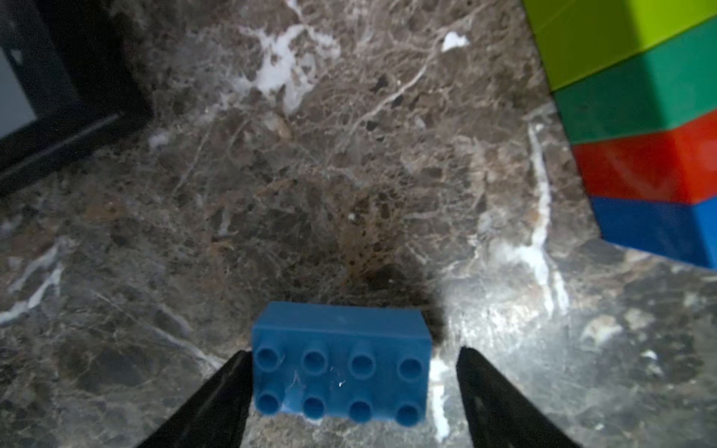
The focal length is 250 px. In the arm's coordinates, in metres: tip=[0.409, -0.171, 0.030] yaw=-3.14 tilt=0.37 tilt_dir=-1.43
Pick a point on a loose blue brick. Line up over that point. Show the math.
Loose blue brick: at (341, 365)
Going straight down, the gripper lands at: (352, 359)
Offset right in the picture ≈ -0.003 m
Offset up in the picture ≈ 0.005 m (as if seen from straight overhead; perspective puts the point's pixel below the landing spot)
Picture right, in the arm's axes = (cos(yaw), sin(yaw)) = (cos(-3.14), sin(-3.14)) = (-1.000, -0.002)
Picture up, in the arm's axes = (-sin(yaw), cos(yaw)) = (0.002, -1.000)
Move = offset right * picture right + offset up * picture up = -0.003 * (-1.000, -0.002) + 0.005 * (0.002, -1.000) = (0.003, -0.005) m
Target = tip + move = (0.409, -0.171) + (0.003, -0.005) = (0.412, -0.176) m
Length of the move = sqrt(0.003^2 + (-0.005)^2) = 0.006 m
Lined up already (within 0.02 m)? 0.006 < 0.02, so yes
